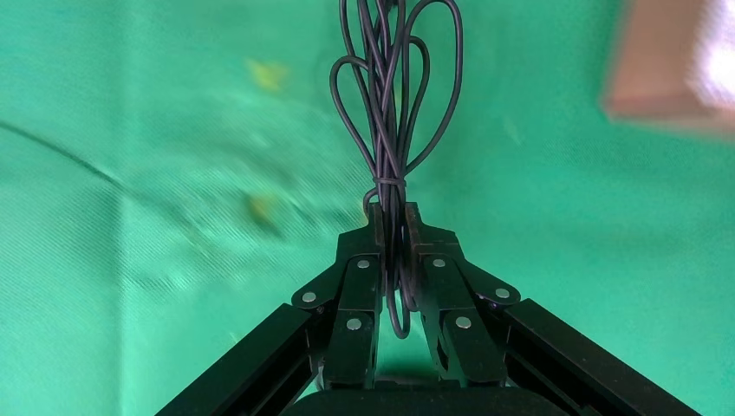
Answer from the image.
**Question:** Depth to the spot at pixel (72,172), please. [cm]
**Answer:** 15.5

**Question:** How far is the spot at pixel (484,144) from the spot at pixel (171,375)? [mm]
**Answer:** 198

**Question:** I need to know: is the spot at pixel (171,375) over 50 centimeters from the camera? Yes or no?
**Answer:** No.

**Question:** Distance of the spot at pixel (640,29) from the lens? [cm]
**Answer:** 20.3

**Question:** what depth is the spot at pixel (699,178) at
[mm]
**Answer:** 244

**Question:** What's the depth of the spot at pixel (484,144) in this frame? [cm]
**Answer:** 20.1

